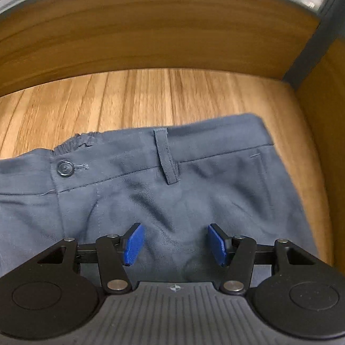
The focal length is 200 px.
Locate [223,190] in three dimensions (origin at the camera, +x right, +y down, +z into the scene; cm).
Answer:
(4.2, 1.5, 15.7)

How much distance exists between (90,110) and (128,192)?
0.120 metres

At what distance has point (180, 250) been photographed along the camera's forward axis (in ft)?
0.407

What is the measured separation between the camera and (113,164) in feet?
0.520

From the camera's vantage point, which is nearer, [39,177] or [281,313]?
[281,313]

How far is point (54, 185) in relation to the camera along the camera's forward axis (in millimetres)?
147

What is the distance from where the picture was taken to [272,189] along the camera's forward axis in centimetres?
15.7

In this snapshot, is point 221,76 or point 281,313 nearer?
point 281,313

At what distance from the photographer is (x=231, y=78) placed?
0.714 ft

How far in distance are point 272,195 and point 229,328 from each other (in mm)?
142

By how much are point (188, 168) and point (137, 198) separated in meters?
0.051

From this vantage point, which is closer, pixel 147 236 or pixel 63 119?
pixel 147 236

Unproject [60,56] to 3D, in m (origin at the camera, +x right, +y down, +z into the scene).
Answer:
(-0.131, -0.135, 0.170)

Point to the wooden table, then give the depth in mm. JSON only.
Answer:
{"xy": [141, 93], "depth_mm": 206}

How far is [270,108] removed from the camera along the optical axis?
206 mm

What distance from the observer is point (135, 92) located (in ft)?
0.677

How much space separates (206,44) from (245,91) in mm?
74

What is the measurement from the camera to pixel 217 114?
200 mm
